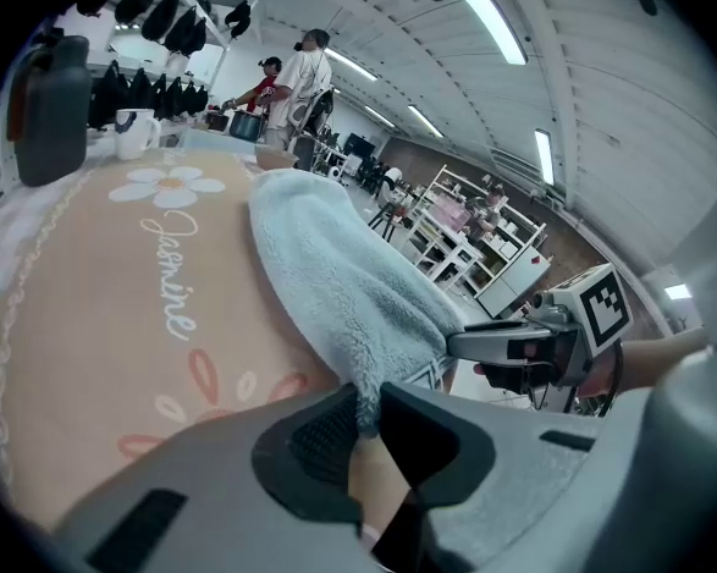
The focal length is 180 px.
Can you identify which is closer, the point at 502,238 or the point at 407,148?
the point at 502,238

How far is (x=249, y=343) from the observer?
113 millimetres

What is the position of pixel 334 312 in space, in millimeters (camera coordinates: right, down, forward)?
(-18, 18, 131)

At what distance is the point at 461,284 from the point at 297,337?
4.14 meters

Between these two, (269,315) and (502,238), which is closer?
(269,315)

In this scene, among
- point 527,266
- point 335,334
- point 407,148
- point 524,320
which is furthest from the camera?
point 407,148

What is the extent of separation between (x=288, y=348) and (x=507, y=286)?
158.13 inches

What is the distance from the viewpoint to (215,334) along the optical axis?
4.09 inches

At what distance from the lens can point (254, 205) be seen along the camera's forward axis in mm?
185

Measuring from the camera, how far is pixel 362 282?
0.15 metres

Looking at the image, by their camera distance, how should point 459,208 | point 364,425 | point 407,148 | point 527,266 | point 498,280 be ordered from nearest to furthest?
point 364,425 < point 459,208 < point 527,266 < point 498,280 < point 407,148

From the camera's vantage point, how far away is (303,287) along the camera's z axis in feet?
0.46

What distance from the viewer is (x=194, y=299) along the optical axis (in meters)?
0.11

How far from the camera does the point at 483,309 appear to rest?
3.21 metres

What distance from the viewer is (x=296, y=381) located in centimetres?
10.9

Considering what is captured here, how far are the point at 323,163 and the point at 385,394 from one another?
543.8 centimetres

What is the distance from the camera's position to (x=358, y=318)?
12.9 centimetres

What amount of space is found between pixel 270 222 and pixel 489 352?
25.0cm

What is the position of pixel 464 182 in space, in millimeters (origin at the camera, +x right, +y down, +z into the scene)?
(2551, -2547, 3772)

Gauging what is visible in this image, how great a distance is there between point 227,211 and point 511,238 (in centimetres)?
434.1

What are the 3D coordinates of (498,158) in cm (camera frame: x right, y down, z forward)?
(306.1, -287.4, 298.7)

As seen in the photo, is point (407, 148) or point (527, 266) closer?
point (527, 266)

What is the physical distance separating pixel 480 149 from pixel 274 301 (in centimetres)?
551.8
